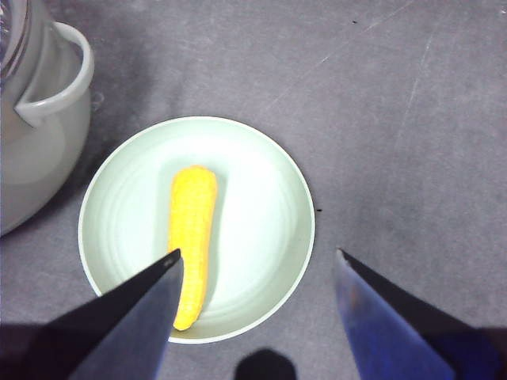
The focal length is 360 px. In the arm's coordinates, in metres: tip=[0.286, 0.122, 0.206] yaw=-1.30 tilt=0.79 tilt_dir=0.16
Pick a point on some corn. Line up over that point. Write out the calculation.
Corn: at (194, 238)
Spot straight below the gripper: (231, 307)
Gap right in the image ≈ -0.035 m
Gap up in the image ≈ 0.049 m
Image right, in the arm's axes = (cos(yaw), sin(yaw)) = (cos(-1.30), sin(-1.30)) = (0.267, -0.964)
Image up, in the arm's axes = (-sin(yaw), cos(yaw)) = (0.964, 0.267)
Move = gap right × image right + gap up × image up = -0.035 × (0.267, -0.964) + 0.049 × (0.964, 0.267) = (0.038, 0.047) m
New position = tip + move = (0.286, 0.122) + (0.038, 0.047) = (0.324, 0.169) m
Length of the move = √(0.038² + 0.047²) = 0.060 m
Lined up to begin with (within 0.02 m)? 0.060 ≥ 0.02, so no
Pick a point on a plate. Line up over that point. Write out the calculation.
Plate: at (261, 229)
Spot straight below the gripper: (231, 307)
Gap right in the image ≈ 0.024 m
Gap up in the image ≈ 0.069 m
Image right, in the arm's axes = (cos(yaw), sin(yaw)) = (cos(-1.30), sin(-1.30)) = (0.267, -0.964)
Image up, in the arm's axes = (-sin(yaw), cos(yaw)) = (0.964, 0.267)
Move = gap right × image right + gap up × image up = 0.024 × (0.267, -0.964) + 0.069 × (0.964, 0.267) = (0.073, -0.005) m
New position = tip + move = (0.286, 0.122) + (0.073, -0.005) = (0.359, 0.117) m
Length of the move = √(0.073² + (-0.005)²) = 0.073 m
Lined up to begin with (within 0.02 m)? 0.073 ≥ 0.02, so no
